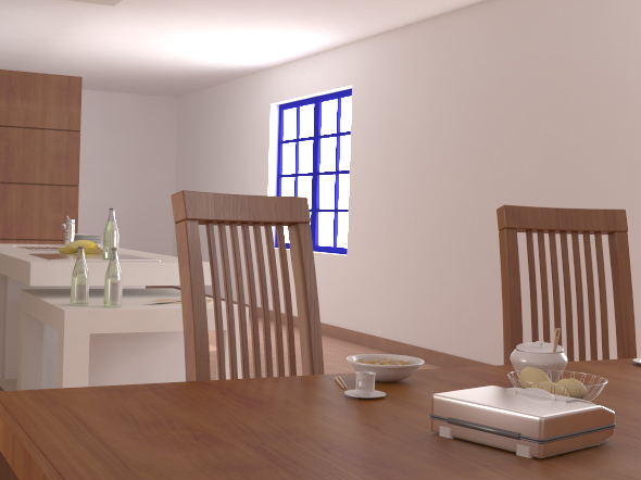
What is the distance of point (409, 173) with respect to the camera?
723cm

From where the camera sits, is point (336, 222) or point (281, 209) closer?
point (281, 209)

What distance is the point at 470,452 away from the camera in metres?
1.17

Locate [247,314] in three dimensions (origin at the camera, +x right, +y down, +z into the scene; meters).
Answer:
(-0.30, 0.30, 3.92)

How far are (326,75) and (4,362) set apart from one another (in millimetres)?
4440

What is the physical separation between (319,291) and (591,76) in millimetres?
3705

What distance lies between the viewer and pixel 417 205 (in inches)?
280

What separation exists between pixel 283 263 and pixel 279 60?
732 centimetres

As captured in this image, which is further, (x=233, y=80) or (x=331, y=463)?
(x=233, y=80)

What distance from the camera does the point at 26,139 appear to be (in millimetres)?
6898

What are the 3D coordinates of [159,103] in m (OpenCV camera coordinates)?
(-2.04, -1.72, 12.16)

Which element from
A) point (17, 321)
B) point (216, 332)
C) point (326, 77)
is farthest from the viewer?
point (326, 77)

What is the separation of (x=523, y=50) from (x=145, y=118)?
6995 mm

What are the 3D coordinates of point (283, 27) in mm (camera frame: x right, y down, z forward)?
(-293, -1661, 7508)

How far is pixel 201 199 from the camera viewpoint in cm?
183

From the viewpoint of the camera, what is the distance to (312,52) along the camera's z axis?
8.60 meters

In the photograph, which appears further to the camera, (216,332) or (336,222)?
(336,222)

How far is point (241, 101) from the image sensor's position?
33.8 ft

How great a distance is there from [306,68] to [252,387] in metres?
7.50

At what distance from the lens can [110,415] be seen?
4.34 feet

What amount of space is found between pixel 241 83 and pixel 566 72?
5.22 metres

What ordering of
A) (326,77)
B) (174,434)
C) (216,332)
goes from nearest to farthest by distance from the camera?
(174,434) < (216,332) < (326,77)

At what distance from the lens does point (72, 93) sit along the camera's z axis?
703 cm
